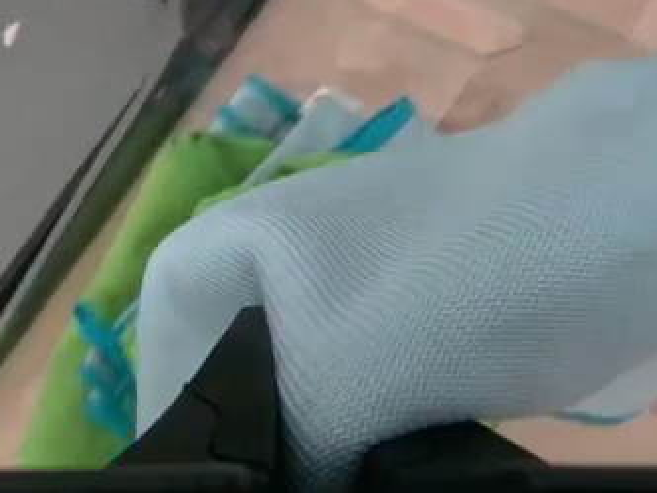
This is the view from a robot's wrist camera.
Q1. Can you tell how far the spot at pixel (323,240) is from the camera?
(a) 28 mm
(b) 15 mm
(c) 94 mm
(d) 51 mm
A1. (c)

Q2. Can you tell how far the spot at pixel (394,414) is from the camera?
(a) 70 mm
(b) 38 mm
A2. (a)

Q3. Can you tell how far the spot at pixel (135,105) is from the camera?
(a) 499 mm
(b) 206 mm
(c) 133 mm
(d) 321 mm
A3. (d)

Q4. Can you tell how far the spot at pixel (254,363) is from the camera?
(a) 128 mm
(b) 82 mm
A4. (b)

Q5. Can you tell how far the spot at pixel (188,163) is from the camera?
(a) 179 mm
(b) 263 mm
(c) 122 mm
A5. (b)

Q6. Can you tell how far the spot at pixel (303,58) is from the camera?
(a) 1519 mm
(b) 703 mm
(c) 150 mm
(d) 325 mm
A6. (d)

